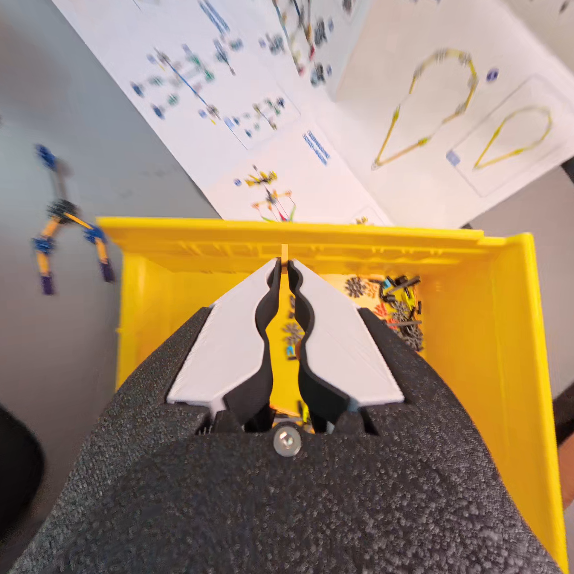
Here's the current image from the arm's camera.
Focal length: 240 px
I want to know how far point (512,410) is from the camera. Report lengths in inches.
Approximately 6.7 in.
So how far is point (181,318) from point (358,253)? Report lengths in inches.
Approximately 6.9 in.
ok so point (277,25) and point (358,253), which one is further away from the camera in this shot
Point (277,25).
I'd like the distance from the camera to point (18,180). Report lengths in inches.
Approximately 9.2 in.
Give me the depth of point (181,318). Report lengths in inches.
Approximately 9.2 in.
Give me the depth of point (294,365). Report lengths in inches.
Approximately 9.5 in.
